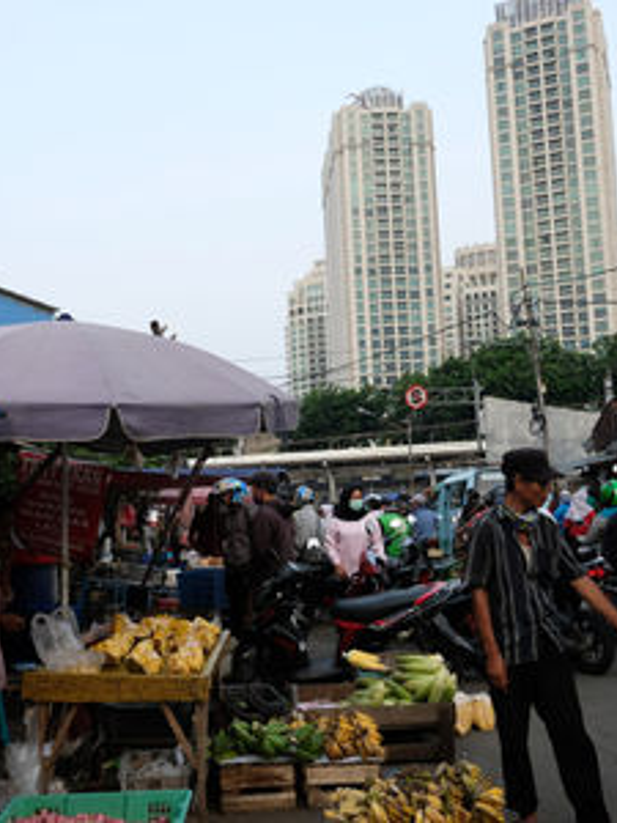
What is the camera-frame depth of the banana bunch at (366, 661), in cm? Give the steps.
Opposite edges: (341, 656), (390, 667)
True size across the line of sight ≈ 36.4 cm
Apparent size = √((390 − 341)² + (667 − 656)²) = 50 px
Focal length ≈ 820 px
Depth = focal length × true size / apparent size = 820 × 36.4 / 50 = 597.0 cm
